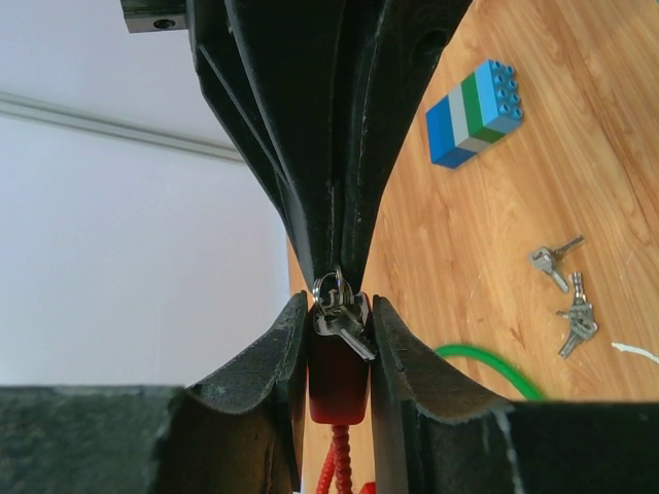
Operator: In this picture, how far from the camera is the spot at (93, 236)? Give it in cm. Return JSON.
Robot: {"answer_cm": 78.3}
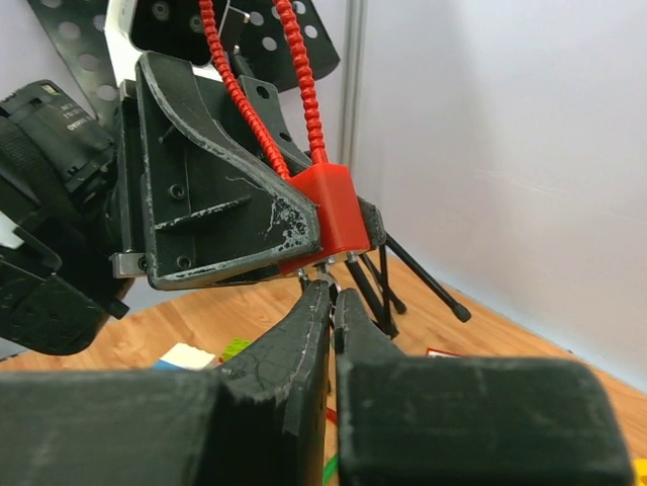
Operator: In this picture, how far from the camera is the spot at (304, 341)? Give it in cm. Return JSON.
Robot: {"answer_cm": 9.4}
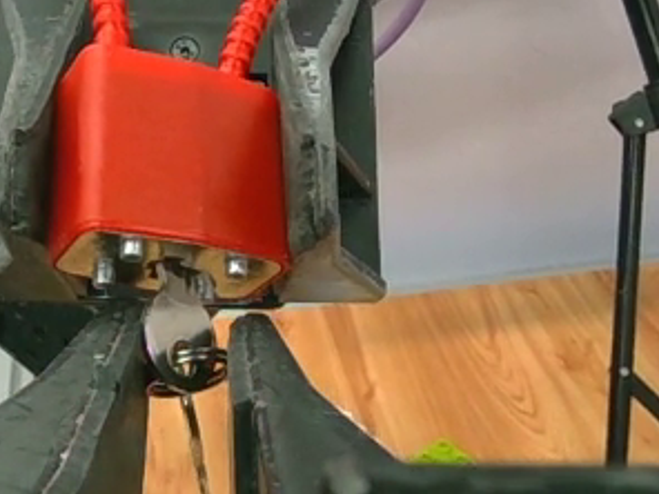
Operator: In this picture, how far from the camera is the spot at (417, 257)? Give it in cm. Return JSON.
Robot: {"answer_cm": 90.7}
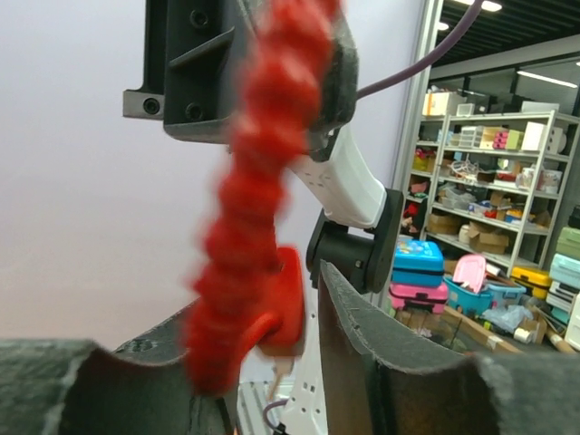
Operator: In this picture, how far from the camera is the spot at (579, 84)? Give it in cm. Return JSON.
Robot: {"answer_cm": 389.0}
